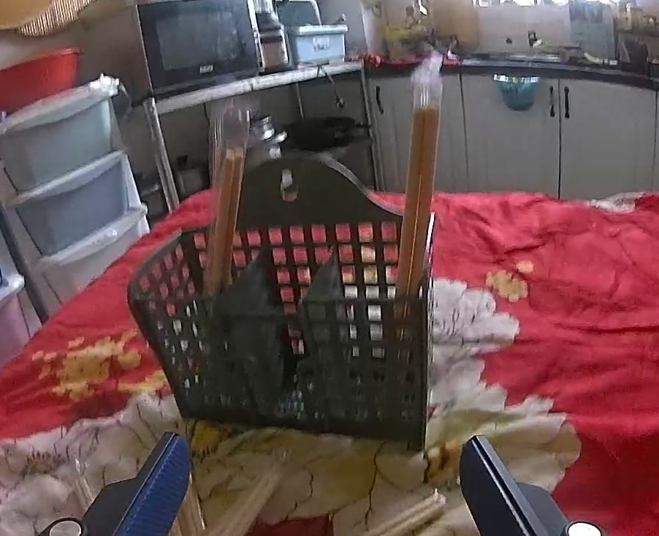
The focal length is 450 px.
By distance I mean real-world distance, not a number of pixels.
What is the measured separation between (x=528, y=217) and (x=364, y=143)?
1.529m

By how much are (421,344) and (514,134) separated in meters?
1.739

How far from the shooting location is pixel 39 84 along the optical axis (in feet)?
2.571

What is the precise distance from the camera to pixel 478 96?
168.7 centimetres

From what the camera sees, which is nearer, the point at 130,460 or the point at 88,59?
the point at 130,460

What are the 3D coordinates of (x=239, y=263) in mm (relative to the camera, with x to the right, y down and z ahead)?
(-62, -4, 306)

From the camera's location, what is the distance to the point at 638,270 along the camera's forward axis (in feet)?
1.196

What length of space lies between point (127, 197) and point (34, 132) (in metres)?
0.318

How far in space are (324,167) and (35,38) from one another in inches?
50.11

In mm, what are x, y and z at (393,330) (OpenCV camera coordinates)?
(31, 30, 216)

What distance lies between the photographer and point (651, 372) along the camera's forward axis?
252mm

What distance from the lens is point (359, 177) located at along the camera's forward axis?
2081 mm

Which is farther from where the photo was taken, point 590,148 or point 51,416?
point 590,148

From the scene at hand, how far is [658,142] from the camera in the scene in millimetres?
1335

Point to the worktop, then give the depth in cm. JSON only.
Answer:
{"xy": [658, 345], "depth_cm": 27.1}

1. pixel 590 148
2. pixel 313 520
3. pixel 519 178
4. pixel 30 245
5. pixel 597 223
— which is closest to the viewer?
pixel 313 520

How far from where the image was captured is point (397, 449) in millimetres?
245

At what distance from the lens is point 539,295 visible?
1.178 ft
